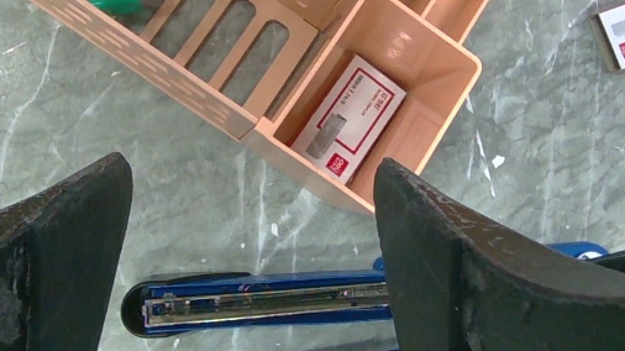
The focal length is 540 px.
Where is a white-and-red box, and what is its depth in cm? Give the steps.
Location: (360, 105)
Endpoints: (322, 101), (376, 138)
Span in the image = √((376 − 322)² + (138 − 101)²) = 65 px
Actual span ≈ 3.7 cm
Distance = focal length × actual span ÷ span in the image = 540 × 3.7 ÷ 65 = 30.7 cm
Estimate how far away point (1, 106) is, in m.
0.291
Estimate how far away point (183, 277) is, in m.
0.292
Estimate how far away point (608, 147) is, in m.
0.341
